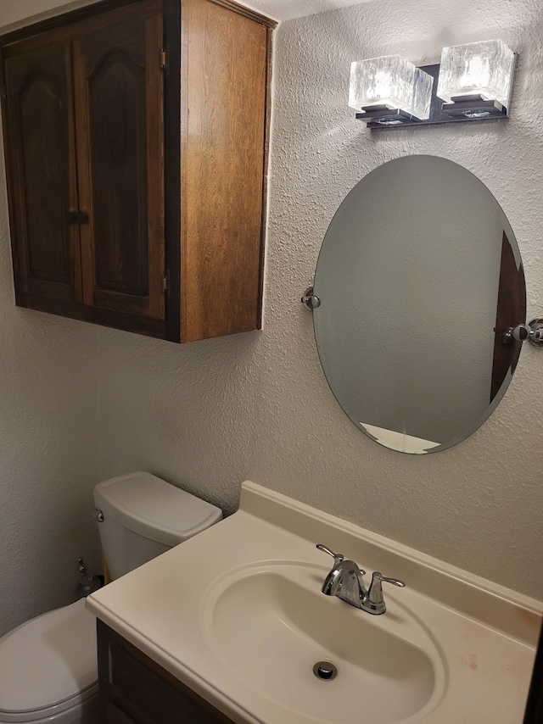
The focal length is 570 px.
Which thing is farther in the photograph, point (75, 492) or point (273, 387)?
point (75, 492)

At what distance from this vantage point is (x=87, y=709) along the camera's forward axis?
1.42m

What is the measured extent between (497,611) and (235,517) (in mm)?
671

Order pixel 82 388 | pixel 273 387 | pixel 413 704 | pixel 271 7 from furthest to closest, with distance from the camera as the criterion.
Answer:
pixel 82 388 → pixel 273 387 → pixel 271 7 → pixel 413 704

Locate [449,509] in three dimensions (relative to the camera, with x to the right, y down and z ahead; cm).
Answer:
(37, 31, 120)

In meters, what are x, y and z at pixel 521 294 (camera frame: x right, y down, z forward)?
(0.46, -0.12, 1.05)

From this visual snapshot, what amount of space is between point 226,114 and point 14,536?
1.47 m

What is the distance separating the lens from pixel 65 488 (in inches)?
78.3

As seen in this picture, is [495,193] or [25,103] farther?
[25,103]

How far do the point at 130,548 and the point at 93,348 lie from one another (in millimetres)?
690

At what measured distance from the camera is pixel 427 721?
3.03ft

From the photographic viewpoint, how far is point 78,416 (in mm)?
1971

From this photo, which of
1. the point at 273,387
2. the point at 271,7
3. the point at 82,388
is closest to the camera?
the point at 271,7

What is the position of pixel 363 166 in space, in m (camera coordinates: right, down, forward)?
(0.19, -0.41, 1.21)

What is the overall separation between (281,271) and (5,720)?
1251 millimetres

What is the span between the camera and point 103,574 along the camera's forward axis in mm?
2031

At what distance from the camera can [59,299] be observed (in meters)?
1.51

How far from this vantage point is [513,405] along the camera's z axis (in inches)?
42.6

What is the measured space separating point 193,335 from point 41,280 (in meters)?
0.56

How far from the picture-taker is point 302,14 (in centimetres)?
124

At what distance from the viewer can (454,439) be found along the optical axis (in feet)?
3.81

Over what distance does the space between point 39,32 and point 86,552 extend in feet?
5.45

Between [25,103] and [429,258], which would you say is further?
[25,103]
